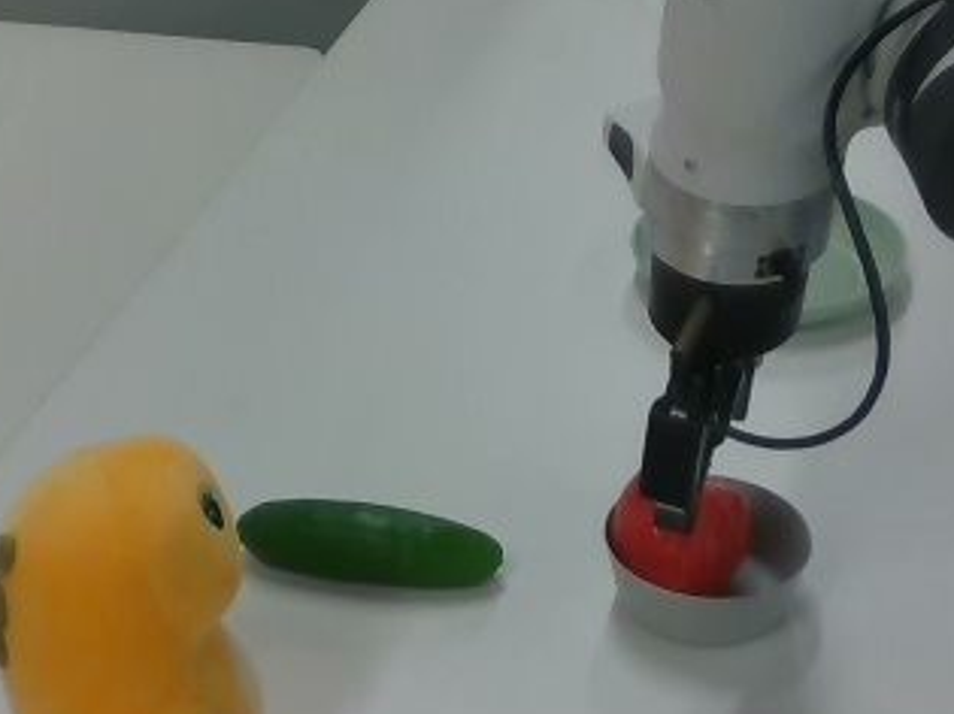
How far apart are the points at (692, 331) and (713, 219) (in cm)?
7.7
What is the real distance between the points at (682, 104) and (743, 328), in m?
0.13
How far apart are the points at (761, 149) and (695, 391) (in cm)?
14.7
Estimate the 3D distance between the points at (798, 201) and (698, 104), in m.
0.07
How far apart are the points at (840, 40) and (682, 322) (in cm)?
17.0
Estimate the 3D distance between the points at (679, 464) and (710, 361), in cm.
5.2
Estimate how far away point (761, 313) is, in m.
0.87
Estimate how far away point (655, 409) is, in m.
0.90
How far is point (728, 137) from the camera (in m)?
0.80
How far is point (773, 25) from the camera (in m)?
0.75
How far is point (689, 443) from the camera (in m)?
0.90
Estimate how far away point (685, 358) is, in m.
0.90
